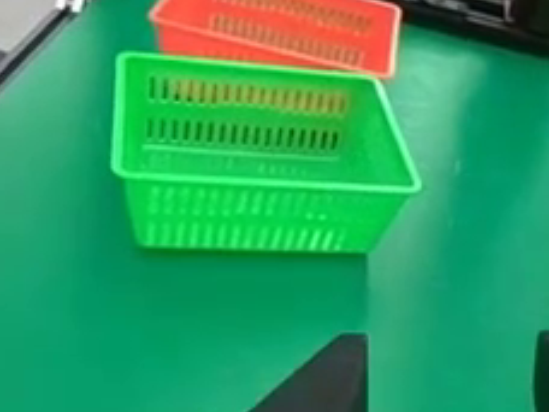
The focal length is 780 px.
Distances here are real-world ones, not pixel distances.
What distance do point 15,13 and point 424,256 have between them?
2201mm

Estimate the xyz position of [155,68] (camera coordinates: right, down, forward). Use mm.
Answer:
(-64, -76, 451)

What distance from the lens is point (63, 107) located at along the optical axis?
1.641ft

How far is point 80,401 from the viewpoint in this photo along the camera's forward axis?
33.4 cm

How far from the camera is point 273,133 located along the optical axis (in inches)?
19.04

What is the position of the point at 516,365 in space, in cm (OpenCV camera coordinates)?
(12.1, 8.0, 37.9)

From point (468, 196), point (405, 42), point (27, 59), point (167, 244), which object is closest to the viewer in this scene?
point (167, 244)

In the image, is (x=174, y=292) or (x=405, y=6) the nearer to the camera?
(x=174, y=292)

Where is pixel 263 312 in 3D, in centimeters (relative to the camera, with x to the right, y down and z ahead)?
(-0.4, 5.2, 38.6)

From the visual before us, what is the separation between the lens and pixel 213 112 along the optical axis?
18.60 inches

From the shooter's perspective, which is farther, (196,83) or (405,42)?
(405,42)

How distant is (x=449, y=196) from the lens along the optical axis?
48.5 cm

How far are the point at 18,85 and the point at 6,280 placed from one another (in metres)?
0.172

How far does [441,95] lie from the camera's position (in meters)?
0.585

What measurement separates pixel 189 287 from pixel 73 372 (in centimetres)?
7.2

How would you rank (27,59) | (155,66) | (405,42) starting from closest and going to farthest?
(155,66) → (27,59) → (405,42)

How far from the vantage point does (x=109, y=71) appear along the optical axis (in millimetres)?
542

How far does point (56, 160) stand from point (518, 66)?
15.20 inches

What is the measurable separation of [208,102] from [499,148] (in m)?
0.208

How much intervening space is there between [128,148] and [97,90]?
128mm

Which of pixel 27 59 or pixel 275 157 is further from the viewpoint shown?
pixel 27 59

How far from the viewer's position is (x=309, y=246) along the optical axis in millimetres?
418

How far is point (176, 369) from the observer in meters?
0.353
